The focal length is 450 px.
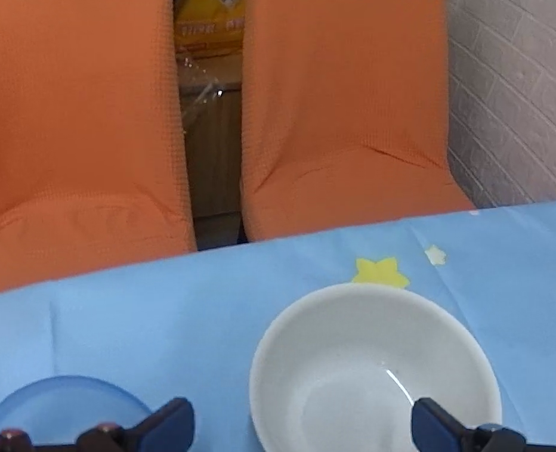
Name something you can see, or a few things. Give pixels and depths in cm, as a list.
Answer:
- translucent blue bowl [68,414]: 17.6 cm
- white bowl [370,396]: 22.3 cm

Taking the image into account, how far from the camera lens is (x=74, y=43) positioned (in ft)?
1.709

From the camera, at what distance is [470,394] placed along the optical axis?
189mm

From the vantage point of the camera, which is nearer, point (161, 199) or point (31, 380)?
point (31, 380)

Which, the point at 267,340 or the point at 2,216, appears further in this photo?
the point at 2,216

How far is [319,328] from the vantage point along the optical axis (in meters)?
0.215

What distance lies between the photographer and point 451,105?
94.6 centimetres

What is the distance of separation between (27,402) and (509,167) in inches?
34.40

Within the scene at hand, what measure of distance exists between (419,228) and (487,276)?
0.062 meters

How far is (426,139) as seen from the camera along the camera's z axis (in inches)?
30.98

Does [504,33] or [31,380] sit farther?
[504,33]

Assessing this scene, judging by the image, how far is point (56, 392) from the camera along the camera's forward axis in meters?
0.171

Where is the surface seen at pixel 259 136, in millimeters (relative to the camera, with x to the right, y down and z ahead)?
(-29, -140, 684)

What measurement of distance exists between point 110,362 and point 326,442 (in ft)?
0.405

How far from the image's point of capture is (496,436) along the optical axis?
85mm

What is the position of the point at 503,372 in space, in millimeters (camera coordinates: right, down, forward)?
(140, 88, 240)

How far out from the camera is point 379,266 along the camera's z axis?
289 mm

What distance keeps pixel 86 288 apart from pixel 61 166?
1.430 feet
